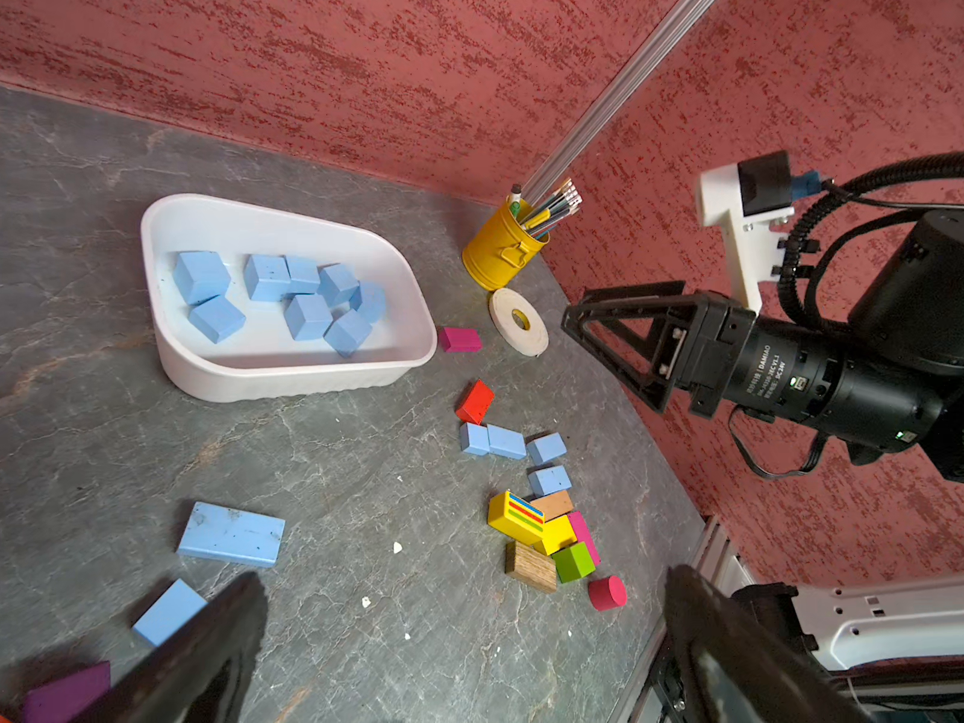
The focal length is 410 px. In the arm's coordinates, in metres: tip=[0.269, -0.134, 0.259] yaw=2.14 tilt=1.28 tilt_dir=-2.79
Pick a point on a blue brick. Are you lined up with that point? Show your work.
Blue brick: at (179, 604)
Going straight down, the gripper lands at: (223, 690)
Offset right in the picture ≈ -0.040 m
Offset up in the picture ≈ 0.035 m
Picture right, in the arm's axes = (cos(yaw), sin(yaw)) = (cos(2.14), sin(2.14)) = (-0.539, 0.842)
Picture up, in the arm's axes = (-sin(yaw), cos(yaw)) = (-0.842, -0.539)
Move = offset right × picture right + offset up × picture up = -0.040 × (-0.539, 0.842) + 0.035 × (-0.842, -0.539) = (-0.008, -0.053) m
Target = tip + move = (0.269, -0.134) + (-0.008, -0.053) = (0.261, -0.187) m
Length of the move = √((-0.008)² + (-0.053)²) = 0.054 m
Lined up (within 0.02 m)? 0.054 ≥ 0.02, so no
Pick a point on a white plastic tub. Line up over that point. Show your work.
White plastic tub: at (267, 355)
Going straight down, the gripper lands at: (223, 690)
Offset right in the picture ≈ -0.047 m (as if seen from straight overhead; perspective puts the point's pixel right of the landing spot)
Offset up in the picture ≈ 0.226 m
Picture right, in the arm's axes = (cos(yaw), sin(yaw)) = (cos(2.14), sin(2.14)) = (-0.539, 0.842)
Picture up, in the arm's axes = (-sin(yaw), cos(yaw)) = (-0.842, -0.539)
Move = offset right × picture right + offset up × picture up = -0.047 × (-0.539, 0.842) + 0.226 × (-0.842, -0.539) = (-0.165, -0.161) m
Target = tip + move = (0.269, -0.134) + (-0.165, -0.161) = (0.104, -0.295) m
Length of the move = √((-0.165)² + (-0.161)²) = 0.231 m
Lined up before moving (within 0.02 m)? 0.231 ≥ 0.02, so no
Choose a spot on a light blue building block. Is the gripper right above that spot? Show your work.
Light blue building block: at (231, 535)
Going straight down, the gripper lands at: (223, 690)
Offset right in the picture ≈ -0.026 m
Offset up in the picture ≈ 0.076 m
Picture right, in the arm's axes = (cos(yaw), sin(yaw)) = (cos(2.14), sin(2.14)) = (-0.539, 0.842)
Picture up, in the arm's axes = (-sin(yaw), cos(yaw)) = (-0.842, -0.539)
Move = offset right × picture right + offset up × picture up = -0.026 × (-0.539, 0.842) + 0.076 × (-0.842, -0.539) = (-0.050, -0.063) m
Target = tip + move = (0.269, -0.134) + (-0.050, -0.063) = (0.219, -0.197) m
Length of the move = √((-0.050)² + (-0.063)²) = 0.080 m
Lined up (within 0.02 m)? 0.080 ≥ 0.02, so no
